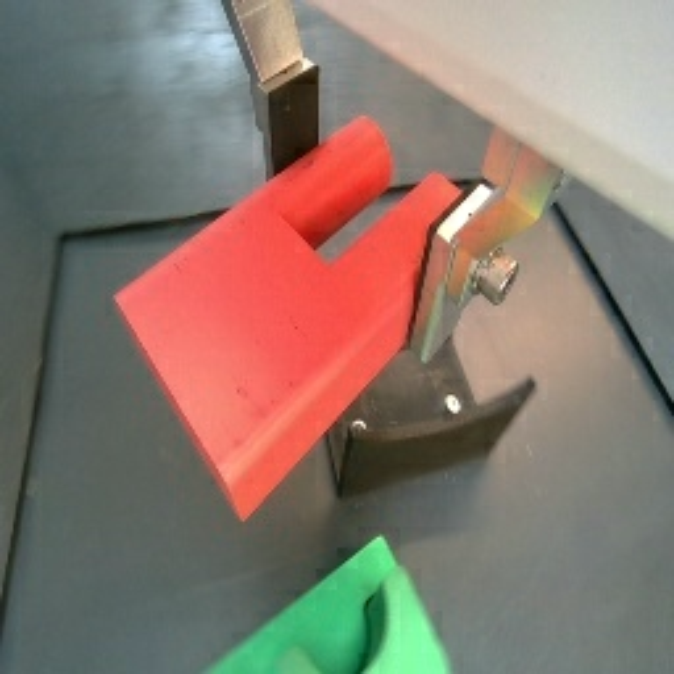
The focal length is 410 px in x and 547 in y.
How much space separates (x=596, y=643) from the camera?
261mm

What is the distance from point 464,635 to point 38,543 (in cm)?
27.5

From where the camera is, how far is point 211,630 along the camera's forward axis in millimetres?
247

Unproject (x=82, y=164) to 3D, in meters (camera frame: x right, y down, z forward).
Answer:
(-0.218, -0.117, 0.362)

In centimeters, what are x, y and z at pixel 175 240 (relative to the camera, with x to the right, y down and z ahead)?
(-14.4, -6.9, 38.5)

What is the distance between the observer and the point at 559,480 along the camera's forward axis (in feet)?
1.011

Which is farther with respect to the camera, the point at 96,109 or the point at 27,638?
the point at 96,109

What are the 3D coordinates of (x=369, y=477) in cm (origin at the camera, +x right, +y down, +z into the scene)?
(2.7, 7.0, 27.7)

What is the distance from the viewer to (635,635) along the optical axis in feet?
0.868

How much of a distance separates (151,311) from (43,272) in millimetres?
286

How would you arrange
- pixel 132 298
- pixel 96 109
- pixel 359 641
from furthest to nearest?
pixel 96 109
pixel 359 641
pixel 132 298

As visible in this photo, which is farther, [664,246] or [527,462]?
[664,246]

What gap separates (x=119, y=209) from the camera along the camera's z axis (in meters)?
0.373

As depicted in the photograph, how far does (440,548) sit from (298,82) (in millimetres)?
236

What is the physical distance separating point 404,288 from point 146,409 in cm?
24.4

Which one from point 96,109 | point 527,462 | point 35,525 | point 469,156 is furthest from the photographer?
point 469,156

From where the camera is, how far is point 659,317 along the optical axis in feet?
1.174

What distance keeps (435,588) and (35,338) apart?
322 mm

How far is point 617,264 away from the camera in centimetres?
38.9

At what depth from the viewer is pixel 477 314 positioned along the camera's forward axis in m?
0.373

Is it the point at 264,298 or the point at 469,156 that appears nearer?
the point at 264,298

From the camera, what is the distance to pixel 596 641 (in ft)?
0.857

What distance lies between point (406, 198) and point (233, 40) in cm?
30.7
